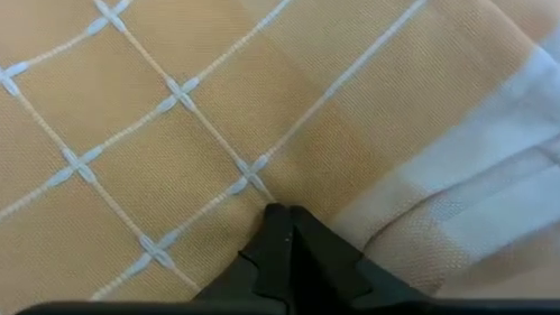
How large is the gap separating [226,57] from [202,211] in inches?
2.03

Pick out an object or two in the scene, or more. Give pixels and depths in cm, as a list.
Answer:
- orange cloth [76,111]: 11.0 cm

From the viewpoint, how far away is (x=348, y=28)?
12.1cm

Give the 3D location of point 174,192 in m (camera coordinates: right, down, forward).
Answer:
(-0.032, 0.011, 0.109)

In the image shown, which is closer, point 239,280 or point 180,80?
point 239,280

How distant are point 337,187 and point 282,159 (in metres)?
0.020

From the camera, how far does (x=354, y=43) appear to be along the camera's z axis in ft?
0.396

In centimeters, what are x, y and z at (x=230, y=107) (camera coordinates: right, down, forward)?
(-1.6, -1.7, 11.9)

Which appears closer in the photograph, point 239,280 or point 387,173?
point 239,280

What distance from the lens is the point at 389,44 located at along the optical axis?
119 mm

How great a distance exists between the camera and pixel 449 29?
0.384 feet

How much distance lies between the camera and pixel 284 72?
4.83 inches

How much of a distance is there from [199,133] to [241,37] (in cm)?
3.6

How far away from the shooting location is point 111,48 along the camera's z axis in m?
0.117

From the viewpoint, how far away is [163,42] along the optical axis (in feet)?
0.394

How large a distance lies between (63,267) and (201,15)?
0.297 ft

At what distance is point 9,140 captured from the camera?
105mm
